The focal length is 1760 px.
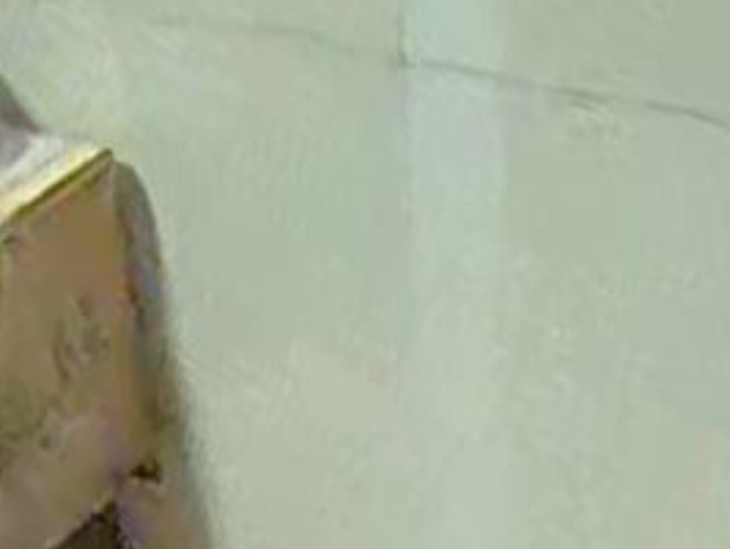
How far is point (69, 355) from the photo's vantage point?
908 mm

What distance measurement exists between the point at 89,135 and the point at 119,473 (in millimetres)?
183

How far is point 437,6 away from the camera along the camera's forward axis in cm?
72.9

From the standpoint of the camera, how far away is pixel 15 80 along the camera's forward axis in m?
0.962

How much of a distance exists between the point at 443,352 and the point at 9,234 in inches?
9.34

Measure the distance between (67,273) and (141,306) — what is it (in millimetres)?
42

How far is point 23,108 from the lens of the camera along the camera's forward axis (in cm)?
95.8

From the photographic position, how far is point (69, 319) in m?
0.910

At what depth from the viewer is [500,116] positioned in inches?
30.55

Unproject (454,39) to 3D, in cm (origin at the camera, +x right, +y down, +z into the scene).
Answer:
(3.7, -9.7, 73.9)

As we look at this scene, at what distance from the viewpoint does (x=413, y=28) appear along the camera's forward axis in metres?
0.753

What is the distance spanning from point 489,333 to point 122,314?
191 mm

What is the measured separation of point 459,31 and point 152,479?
0.319 meters

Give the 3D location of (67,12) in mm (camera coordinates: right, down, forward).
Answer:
(-158, -139, 934)

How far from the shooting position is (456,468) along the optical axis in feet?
3.326

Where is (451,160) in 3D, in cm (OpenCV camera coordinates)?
(3.9, -5.1, 80.5)

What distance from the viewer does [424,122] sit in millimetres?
794
